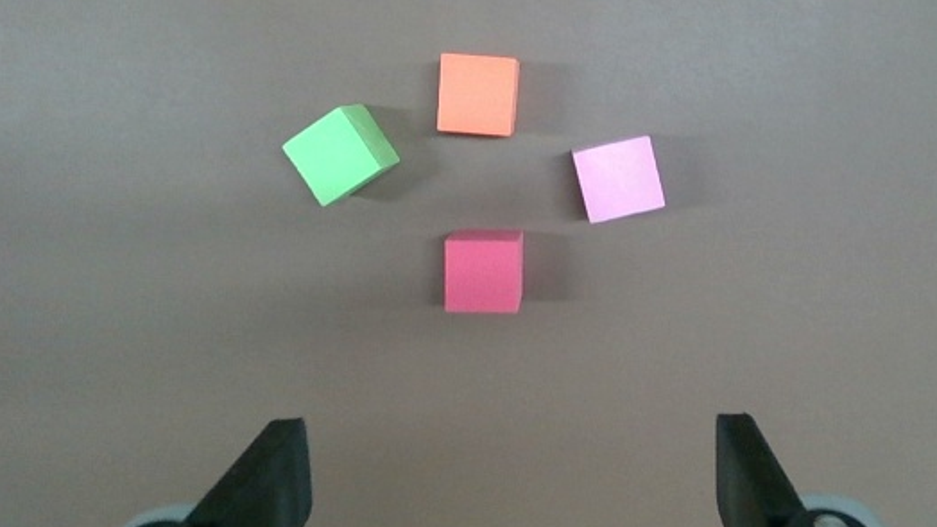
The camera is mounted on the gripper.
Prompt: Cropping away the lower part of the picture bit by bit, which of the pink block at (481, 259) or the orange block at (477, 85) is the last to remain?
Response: The orange block.

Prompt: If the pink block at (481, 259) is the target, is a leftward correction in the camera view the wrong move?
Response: No.

